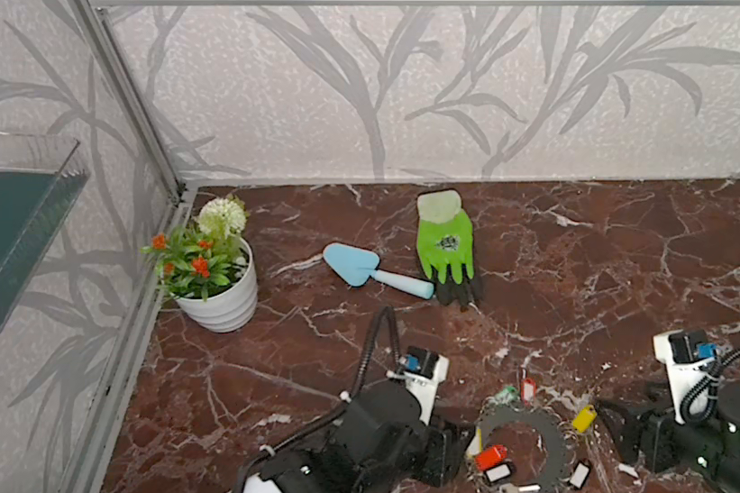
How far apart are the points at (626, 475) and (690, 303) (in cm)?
31.6
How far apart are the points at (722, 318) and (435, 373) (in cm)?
53.4
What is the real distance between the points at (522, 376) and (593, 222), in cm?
33.5
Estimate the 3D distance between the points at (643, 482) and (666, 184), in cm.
57.1
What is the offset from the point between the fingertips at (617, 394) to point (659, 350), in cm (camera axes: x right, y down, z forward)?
2.5, -6.5, -8.0
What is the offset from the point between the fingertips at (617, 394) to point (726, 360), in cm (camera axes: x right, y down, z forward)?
8.1, -6.0, -11.5
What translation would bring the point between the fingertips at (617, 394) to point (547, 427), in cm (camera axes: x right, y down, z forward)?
-6.3, 8.0, 14.8
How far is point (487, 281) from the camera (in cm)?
109.3
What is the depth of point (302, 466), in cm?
61.8
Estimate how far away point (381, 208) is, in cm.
120.2
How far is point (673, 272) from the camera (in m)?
1.106
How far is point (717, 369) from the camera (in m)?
0.658
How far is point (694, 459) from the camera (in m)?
0.661
